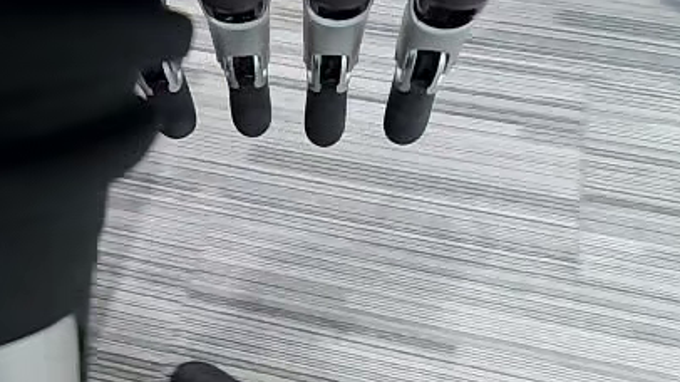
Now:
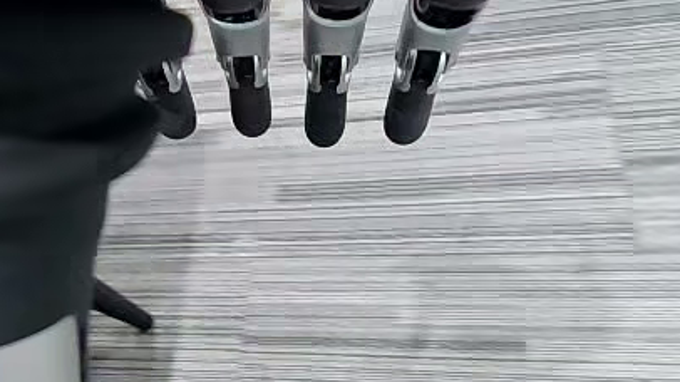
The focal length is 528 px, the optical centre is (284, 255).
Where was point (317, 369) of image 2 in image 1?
[255, 335]
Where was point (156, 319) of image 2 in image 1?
[102, 255]
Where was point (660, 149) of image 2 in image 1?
[616, 191]
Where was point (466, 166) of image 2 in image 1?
[438, 167]
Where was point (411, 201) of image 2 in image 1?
[379, 190]
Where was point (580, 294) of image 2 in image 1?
[514, 310]
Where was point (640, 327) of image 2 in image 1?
[560, 351]
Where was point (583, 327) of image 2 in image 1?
[510, 342]
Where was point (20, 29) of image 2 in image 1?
on the gripper
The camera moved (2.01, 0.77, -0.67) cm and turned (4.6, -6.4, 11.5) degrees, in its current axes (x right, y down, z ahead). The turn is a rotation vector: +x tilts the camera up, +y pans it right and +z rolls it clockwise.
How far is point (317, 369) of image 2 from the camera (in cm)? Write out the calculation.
Same point in image 1: (255, 335)
Lens distortion: small
With the camera's turn undone = (255, 335) rotated by (-4.6, 6.4, -11.5) degrees = (335, 377)
Shift in x = 335 - 317 = 18 px
Pixels from centre = 335 - 284 = 51 px
Depth = (focal length · move right - pixels from centre · move ahead) / shift = (528 · 2.01 - 51 · (-0.67)) / 18 = (1061.28 - (-34.17)) / 18 = 1095.45 / 18 = 60.9 cm
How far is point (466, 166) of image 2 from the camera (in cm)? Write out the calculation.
Same point in image 1: (438, 167)
Lens distortion: small
With the camera's turn undone = (438, 167) rotated by (-4.6, 6.4, -11.5) degrees = (484, 172)
Shift in x = 484 - 466 = 18 px
Pixels from centre = 484 - 284 = 200 px
Depth = (focal length · move right - pixels from centre · move ahead) / shift = (528 · 2.01 - 200 · (-0.67)) / 18 = (1061.28 - (-134)) / 18 = 1195.28 / 18 = 66.4 cm
